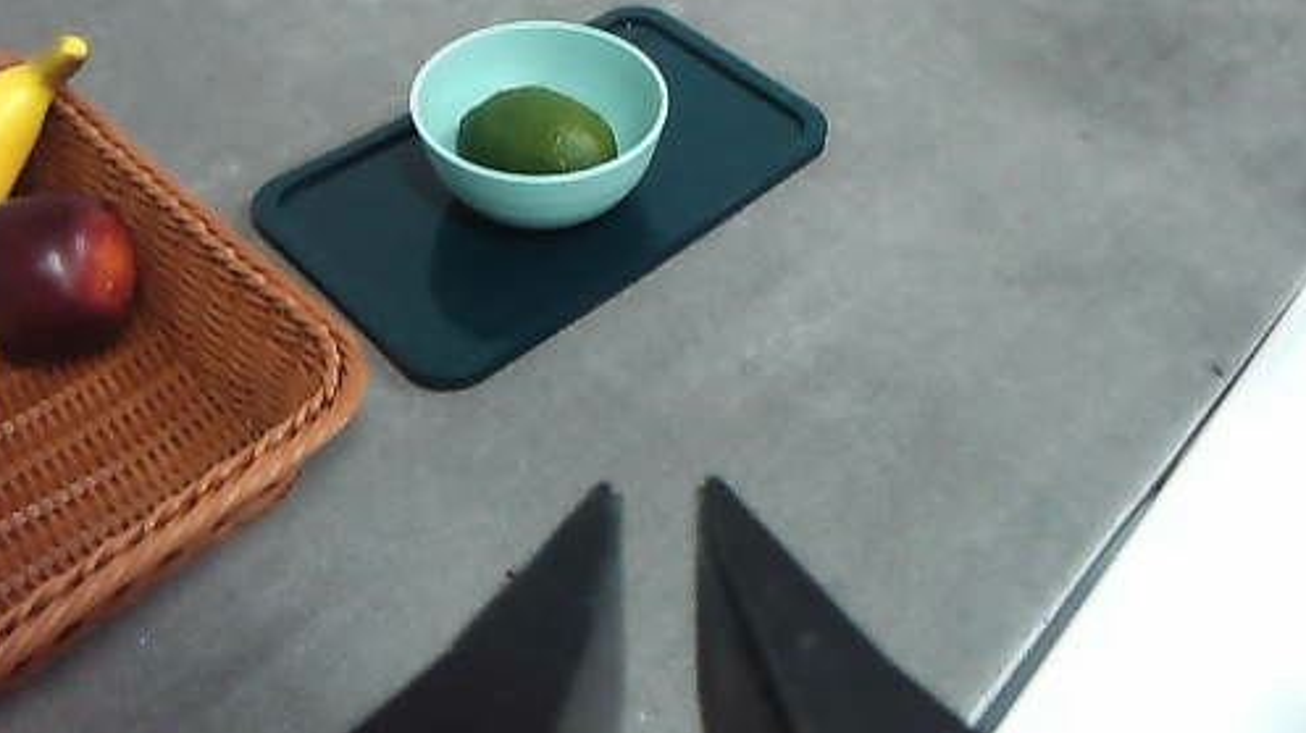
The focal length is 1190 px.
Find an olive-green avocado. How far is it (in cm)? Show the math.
Pixel: (534, 130)
Edge pixels: (458, 131), (610, 131)
Span in the image = 610 − 458 = 152 px
True span ≈ 7.3 cm
Depth = focal length × true span / span in the image = 1190 × 7.3 / 152 = 57.2 cm
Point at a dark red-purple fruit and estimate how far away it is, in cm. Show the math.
Pixel: (51, 274)
Edge pixels: (39, 196), (65, 354)
Span in the image = √((65 − 39)² + (354 − 196)²) = 160 px
True span ≈ 6.4 cm
Depth = focal length × true span / span in the image = 1190 × 6.4 / 160 = 47.6 cm
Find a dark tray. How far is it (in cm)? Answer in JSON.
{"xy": [721, 161], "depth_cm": 61.9}
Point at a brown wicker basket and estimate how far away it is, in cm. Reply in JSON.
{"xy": [116, 437], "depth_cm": 47.3}
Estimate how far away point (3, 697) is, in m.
0.407
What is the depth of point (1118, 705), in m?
0.422
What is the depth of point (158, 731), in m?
0.401
